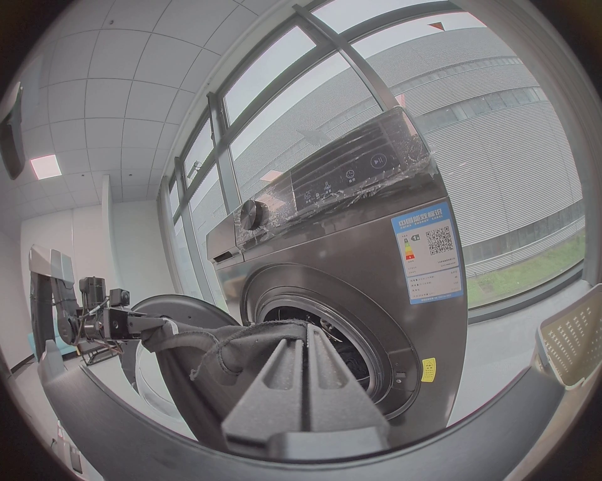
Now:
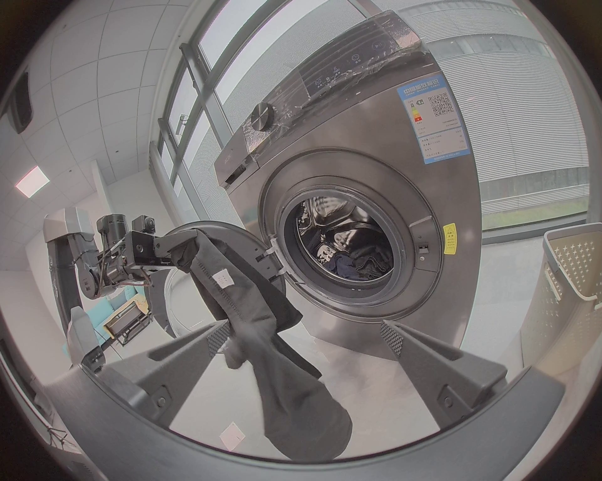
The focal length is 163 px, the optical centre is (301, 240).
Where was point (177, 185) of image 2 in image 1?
[178, 225]
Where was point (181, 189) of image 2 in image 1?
[180, 229]
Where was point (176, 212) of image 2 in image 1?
[171, 248]
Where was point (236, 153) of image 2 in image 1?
[225, 238]
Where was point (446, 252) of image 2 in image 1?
[423, 380]
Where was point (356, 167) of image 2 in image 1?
[337, 292]
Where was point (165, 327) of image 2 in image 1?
[132, 383]
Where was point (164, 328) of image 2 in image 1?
[131, 383]
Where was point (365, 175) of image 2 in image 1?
[345, 301]
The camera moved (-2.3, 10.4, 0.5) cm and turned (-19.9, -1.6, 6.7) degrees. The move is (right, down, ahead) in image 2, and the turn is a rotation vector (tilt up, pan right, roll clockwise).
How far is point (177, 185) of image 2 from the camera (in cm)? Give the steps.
Same point in image 1: (178, 225)
Lens distortion: too large to triangulate
Depth ≈ 246.0 cm
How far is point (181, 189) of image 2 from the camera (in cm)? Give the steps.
Same point in image 1: (180, 229)
Lens distortion: too large to triangulate
Depth ≈ 244.8 cm
